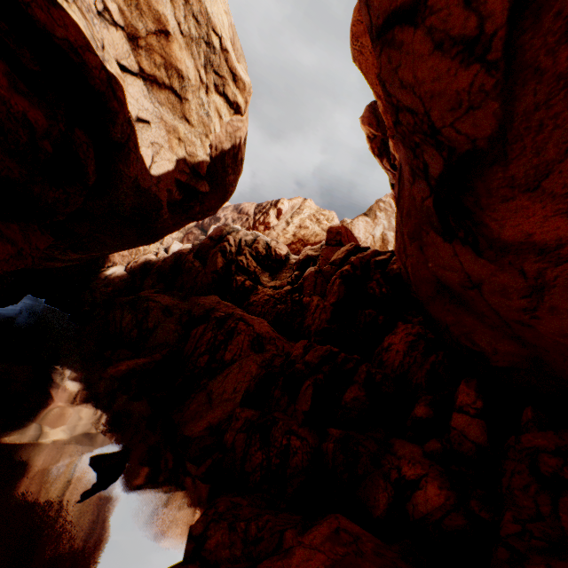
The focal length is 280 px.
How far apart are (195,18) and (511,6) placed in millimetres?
16672

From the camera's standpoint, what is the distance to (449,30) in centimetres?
416

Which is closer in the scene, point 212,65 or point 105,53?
point 105,53

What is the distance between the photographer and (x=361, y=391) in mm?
14219

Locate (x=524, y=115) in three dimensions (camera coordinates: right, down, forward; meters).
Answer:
(3.52, -2.47, 4.17)

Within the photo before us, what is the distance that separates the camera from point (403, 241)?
1051 centimetres

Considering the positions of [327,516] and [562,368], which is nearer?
[562,368]

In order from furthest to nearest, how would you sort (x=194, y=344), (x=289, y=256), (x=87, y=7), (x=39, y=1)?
(x=289, y=256), (x=194, y=344), (x=87, y=7), (x=39, y=1)

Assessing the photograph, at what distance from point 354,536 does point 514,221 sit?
9293mm

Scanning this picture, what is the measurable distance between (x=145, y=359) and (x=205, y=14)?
2270 cm

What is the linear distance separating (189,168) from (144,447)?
651 inches

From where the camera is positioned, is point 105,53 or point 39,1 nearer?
point 39,1

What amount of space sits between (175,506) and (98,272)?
31852mm

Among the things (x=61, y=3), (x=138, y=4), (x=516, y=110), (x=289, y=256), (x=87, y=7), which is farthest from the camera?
(x=289, y=256)

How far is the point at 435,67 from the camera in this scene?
4.56 meters

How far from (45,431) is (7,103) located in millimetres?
13038

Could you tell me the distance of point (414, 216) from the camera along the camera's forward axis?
29.3 ft

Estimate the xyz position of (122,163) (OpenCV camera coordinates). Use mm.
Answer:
(-7187, -5336, 12602)

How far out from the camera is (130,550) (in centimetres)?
860

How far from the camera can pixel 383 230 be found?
46469mm

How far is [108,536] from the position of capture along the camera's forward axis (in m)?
8.84

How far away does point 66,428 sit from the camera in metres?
13.4

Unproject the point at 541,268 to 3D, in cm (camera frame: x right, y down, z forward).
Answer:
(551, -33, 607)
